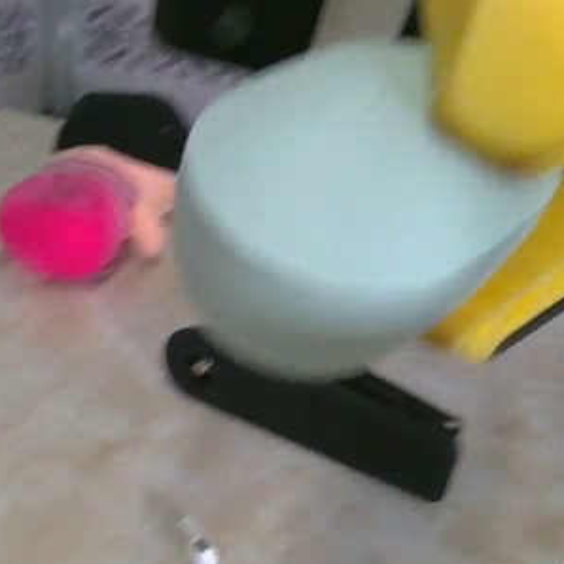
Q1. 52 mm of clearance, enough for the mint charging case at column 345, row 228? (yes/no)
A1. yes

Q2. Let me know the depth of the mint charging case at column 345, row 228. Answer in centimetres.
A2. 8.7 cm

